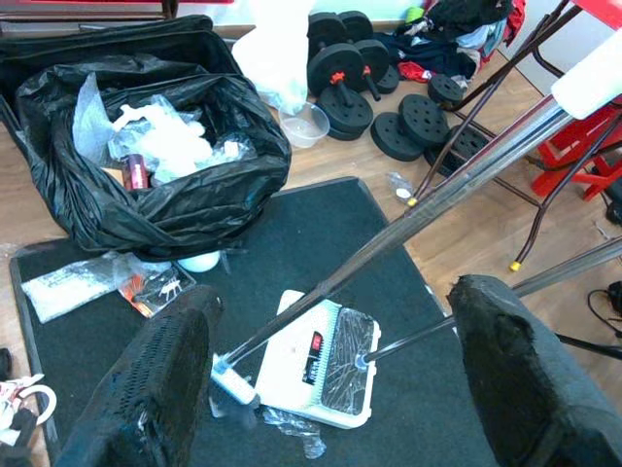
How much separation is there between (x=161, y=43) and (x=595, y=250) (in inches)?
36.09

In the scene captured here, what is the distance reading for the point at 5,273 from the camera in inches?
30.55

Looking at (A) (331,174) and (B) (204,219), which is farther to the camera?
(A) (331,174)

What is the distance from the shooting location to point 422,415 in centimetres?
95.9

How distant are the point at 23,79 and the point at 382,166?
1014 mm

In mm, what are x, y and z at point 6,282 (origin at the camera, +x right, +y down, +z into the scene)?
(-607, 104, 768)

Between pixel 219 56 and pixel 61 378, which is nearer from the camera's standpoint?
pixel 61 378

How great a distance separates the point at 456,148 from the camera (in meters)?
1.421

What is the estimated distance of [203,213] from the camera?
852mm

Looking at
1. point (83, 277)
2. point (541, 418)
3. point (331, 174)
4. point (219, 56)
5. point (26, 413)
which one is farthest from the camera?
point (331, 174)

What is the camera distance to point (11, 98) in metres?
0.719

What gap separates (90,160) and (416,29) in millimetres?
1523

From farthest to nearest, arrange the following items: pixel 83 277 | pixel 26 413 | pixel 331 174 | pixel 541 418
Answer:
pixel 331 174, pixel 83 277, pixel 26 413, pixel 541 418

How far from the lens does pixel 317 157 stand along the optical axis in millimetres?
1287

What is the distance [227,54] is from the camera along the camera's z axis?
0.953 metres

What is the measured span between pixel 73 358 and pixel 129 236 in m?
0.265

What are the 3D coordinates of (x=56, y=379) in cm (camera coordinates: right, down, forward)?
(-47.5, 27.6, 71.8)

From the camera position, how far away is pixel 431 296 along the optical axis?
115.8cm

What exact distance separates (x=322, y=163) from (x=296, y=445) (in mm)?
811

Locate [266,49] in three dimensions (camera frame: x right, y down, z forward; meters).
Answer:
(-0.152, -0.565, 1.230)

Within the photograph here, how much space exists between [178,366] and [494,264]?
1.423 m

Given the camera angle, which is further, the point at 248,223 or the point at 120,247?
the point at 248,223

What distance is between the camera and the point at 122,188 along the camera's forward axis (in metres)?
0.714
